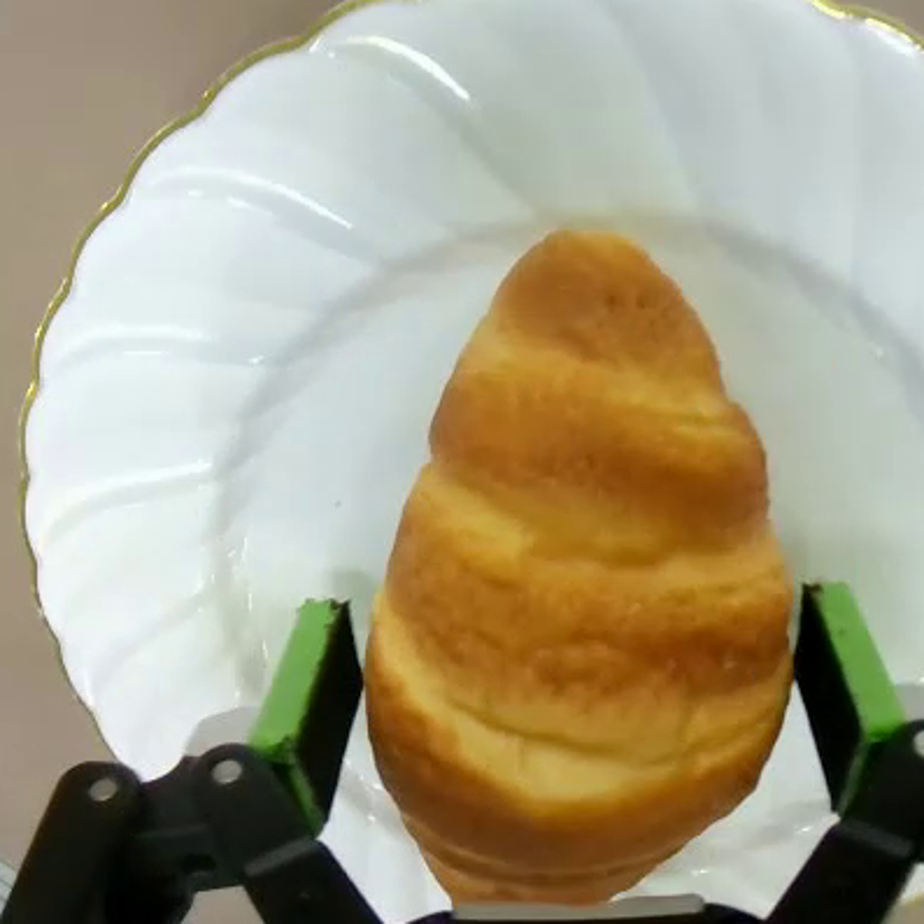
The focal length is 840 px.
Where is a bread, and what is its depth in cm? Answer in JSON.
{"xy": [580, 583], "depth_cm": 10.8}
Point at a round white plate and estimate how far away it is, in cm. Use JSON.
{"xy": [257, 278], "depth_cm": 12.9}
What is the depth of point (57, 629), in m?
0.15
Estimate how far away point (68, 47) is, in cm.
12.8
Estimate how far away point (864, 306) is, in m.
0.12
